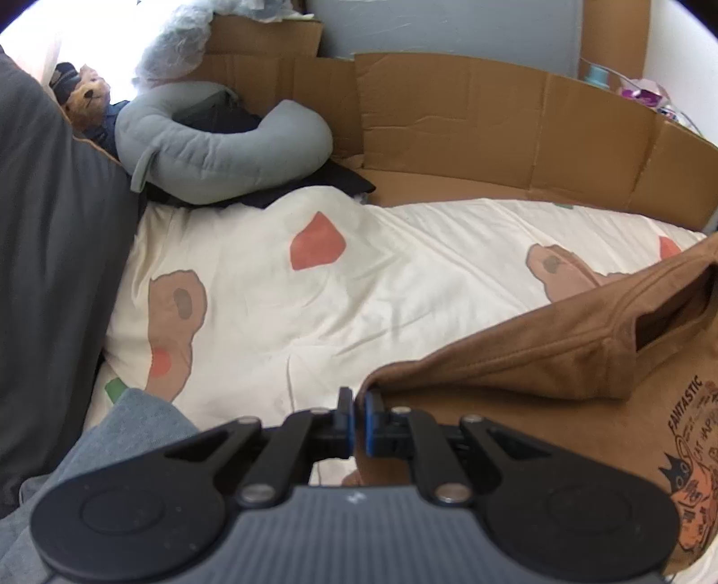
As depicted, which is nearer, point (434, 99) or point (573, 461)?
point (573, 461)

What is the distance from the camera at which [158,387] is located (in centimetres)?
29.1

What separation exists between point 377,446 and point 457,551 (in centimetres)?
5.7

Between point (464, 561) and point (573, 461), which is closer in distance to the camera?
point (464, 561)

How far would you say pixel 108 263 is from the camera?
0.290 m

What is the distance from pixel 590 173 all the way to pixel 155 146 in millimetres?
609

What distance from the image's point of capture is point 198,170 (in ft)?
1.029

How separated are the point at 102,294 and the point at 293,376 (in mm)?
231

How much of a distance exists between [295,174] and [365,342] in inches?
8.76

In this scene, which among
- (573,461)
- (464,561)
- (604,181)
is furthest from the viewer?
(604,181)

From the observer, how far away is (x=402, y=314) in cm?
31.7

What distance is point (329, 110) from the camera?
18.68 inches

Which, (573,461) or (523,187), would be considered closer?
(573,461)

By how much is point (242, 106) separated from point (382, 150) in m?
0.248

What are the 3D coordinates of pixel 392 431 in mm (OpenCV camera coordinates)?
(11, 36, 99)

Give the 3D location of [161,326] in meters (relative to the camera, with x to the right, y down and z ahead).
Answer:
(-0.203, 0.010, 0.306)

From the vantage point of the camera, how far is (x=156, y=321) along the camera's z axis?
1.005ft

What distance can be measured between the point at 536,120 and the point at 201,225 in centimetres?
48.3

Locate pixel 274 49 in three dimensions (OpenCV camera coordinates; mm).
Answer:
(-123, -397, 372)

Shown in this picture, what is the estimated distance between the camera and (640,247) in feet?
1.202

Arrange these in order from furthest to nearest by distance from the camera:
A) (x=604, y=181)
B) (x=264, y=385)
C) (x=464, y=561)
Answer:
(x=604, y=181) > (x=264, y=385) > (x=464, y=561)

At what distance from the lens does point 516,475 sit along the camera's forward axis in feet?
0.199

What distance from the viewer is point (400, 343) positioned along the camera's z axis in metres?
0.300
